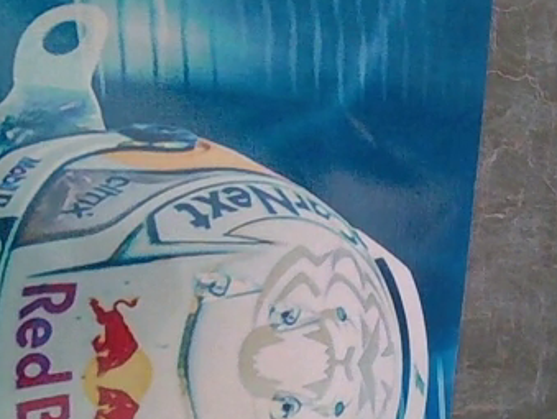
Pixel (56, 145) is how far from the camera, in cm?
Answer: 14.7 cm
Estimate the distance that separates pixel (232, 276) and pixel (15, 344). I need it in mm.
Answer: 53 mm
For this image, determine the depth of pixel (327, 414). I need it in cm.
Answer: 18.3 cm
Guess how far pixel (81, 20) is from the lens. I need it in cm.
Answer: 14.7 cm
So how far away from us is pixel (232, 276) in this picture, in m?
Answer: 0.167 m
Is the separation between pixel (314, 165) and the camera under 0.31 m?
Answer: yes
